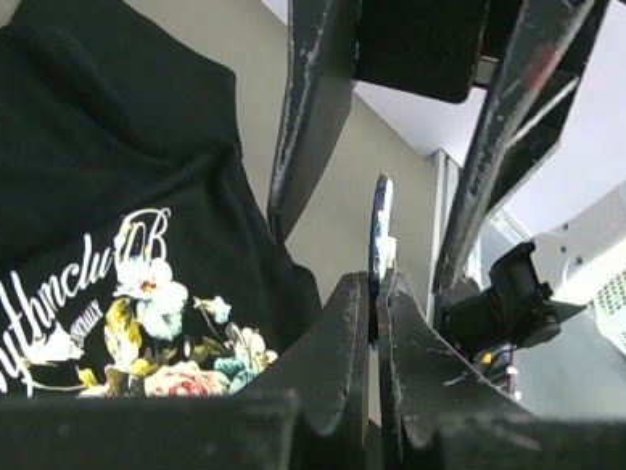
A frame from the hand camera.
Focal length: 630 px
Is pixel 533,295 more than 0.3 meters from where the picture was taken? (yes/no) yes
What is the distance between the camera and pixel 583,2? 0.142 meters
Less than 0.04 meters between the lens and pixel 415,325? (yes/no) no
